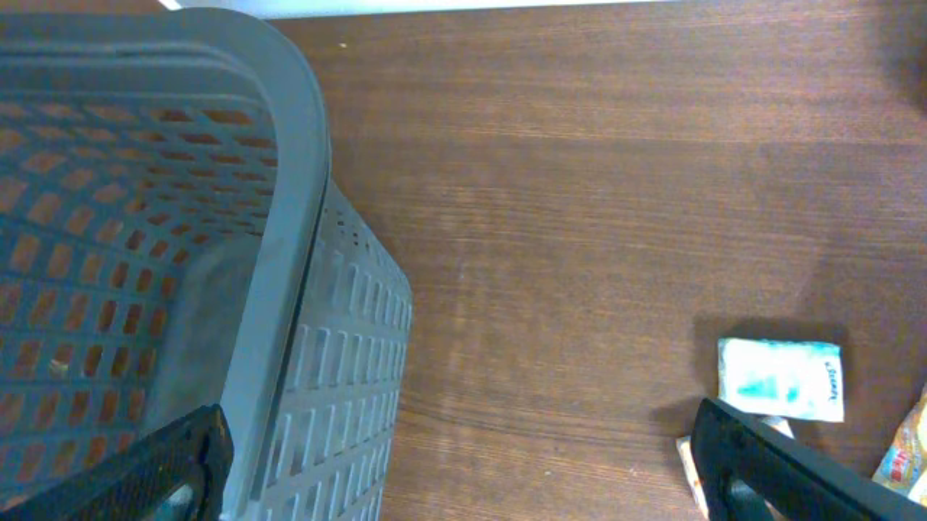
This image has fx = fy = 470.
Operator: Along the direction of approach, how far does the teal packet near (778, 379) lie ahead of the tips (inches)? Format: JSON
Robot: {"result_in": 7.7}
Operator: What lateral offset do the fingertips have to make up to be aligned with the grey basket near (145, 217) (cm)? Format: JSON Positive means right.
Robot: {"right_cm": -25.9}
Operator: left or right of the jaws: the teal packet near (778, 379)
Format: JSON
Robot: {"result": "right"}
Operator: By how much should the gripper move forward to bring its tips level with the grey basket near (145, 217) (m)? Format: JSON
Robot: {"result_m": 0.283}
